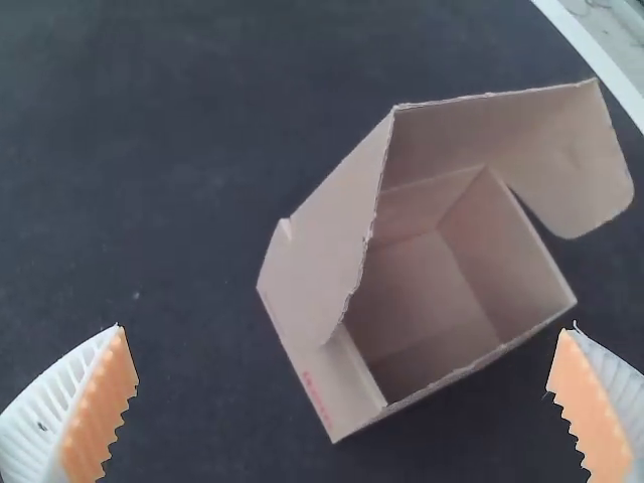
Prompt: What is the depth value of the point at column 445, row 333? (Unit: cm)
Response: Around 42.8 cm.

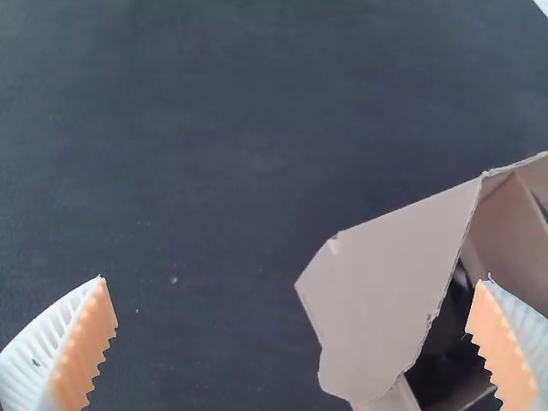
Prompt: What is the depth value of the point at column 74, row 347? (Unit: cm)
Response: Around 9.6 cm.

